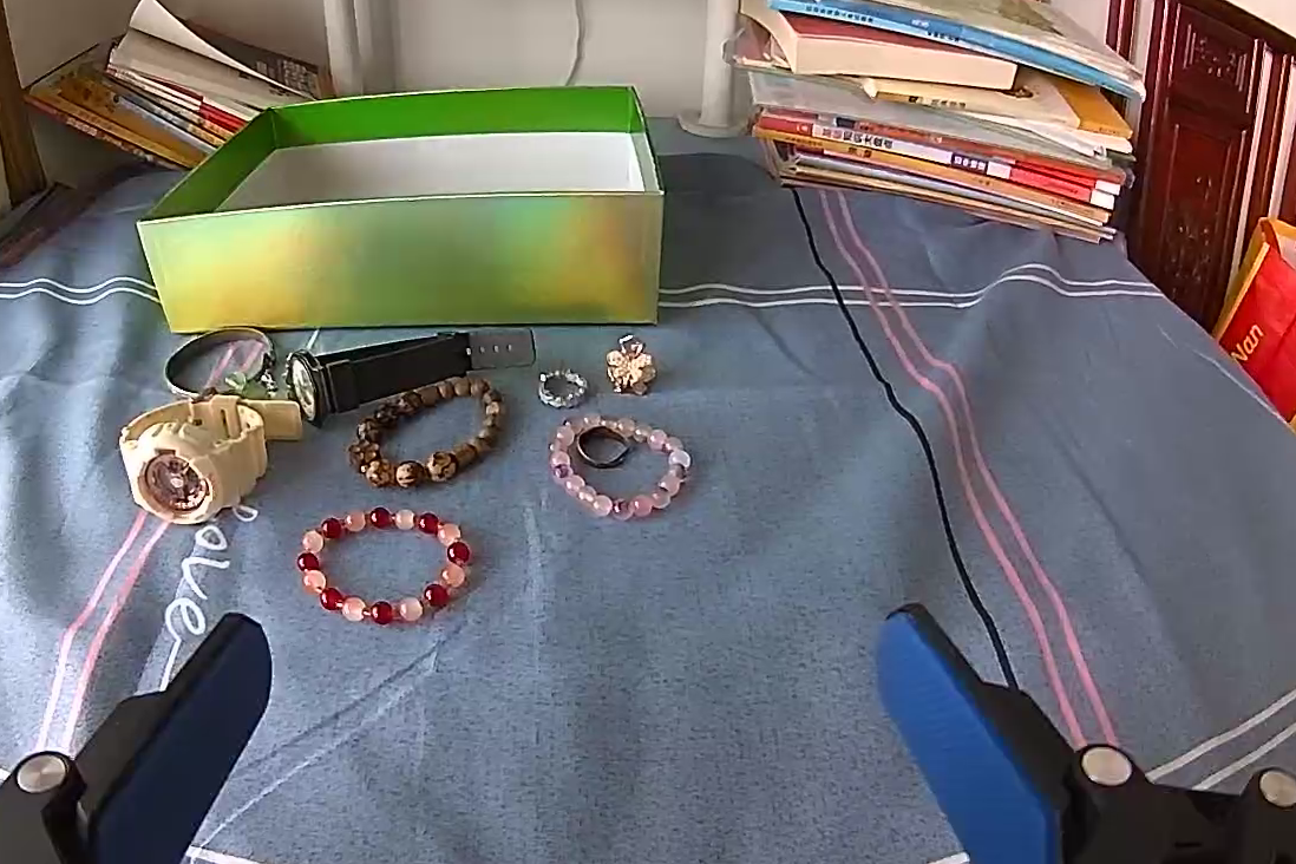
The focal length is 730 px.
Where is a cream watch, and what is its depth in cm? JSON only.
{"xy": [197, 453], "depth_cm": 24.8}
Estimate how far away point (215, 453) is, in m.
0.252
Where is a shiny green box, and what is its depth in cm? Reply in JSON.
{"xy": [472, 203], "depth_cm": 32.4}
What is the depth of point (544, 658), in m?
0.222
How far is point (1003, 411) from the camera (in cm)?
31.0
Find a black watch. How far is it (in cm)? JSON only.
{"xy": [328, 384], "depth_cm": 29.3}
